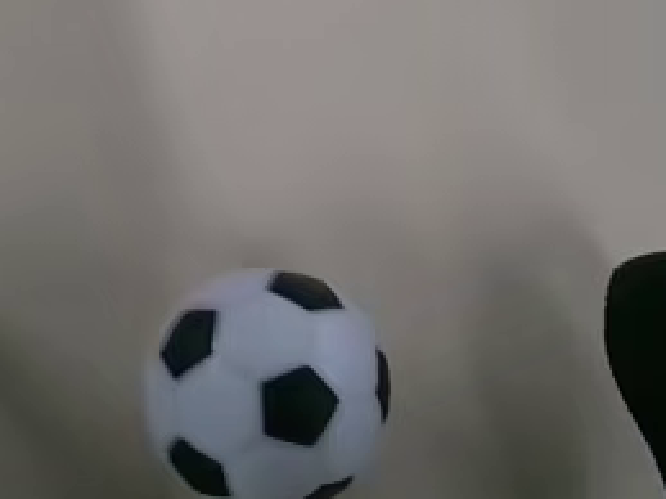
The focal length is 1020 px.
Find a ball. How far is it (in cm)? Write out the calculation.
Location: (268, 374)
Edge pixels: (145, 393), (389, 393)
Span in pixels = 389 − 145 = 244 px
Actual span ≈ 2.4 cm
Distance = focal length × actual span ÷ span in pixels = 1020 × 2.4 ÷ 244 = 10.0 cm
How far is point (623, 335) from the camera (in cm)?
9.2
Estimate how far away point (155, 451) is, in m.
0.102
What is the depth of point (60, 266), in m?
0.113
